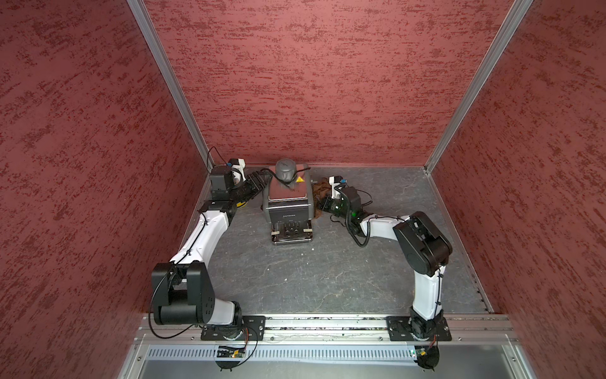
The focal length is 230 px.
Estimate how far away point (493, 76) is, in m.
0.84
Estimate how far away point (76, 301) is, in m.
0.55
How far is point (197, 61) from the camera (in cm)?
85.5
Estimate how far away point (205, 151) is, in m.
1.18
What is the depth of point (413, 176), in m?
1.20
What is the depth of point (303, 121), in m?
1.05
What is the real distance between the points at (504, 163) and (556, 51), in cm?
33.4
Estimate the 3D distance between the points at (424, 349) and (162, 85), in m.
1.30
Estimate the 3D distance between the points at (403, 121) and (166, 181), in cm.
104.6
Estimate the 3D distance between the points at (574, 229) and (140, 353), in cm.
128.2
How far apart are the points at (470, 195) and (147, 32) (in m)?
1.35
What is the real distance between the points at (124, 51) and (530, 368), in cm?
157.0
